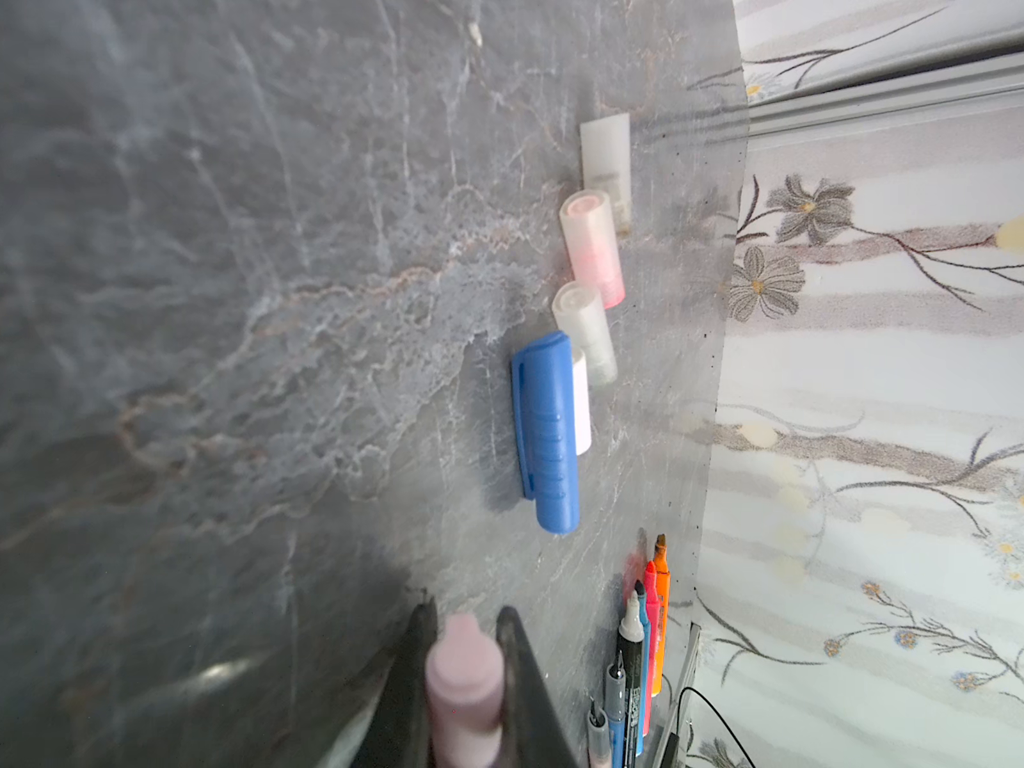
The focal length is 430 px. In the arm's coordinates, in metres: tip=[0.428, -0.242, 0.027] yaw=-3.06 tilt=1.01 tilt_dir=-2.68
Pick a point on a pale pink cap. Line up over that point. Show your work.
Pale pink cap: pixel (463, 677)
Spot straight below the gripper: (427, 604)
Gap right in the image ~ -0.019 m (as if seen from straight overhead; perspective puts the point's pixel right of the landing spot)
Gap up in the image ~ 0.009 m (as if seen from straight overhead; perspective puts the point's pixel below the landing spot)
Image right, in the arm's axes = (cos(yaw), sin(yaw)) = (cos(-3.06), sin(-3.06)) = (-0.997, -0.082)
Image up, in the arm's axes = (-sin(yaw), cos(yaw)) = (0.082, -0.997)
Move = gap right * image right + gap up * image up = -0.019 * (-0.997, -0.082) + 0.009 * (0.082, -0.997) = (0.020, -0.007) m
Goal = tip + move = (0.428, -0.242) + (0.020, -0.007) = (0.448, -0.249) m
Length of the move = sqrt(0.020**2 + (-0.007)**2) = 0.021 m
Already lined up (within 0.02 m)? 0.021 >= 0.02, so no
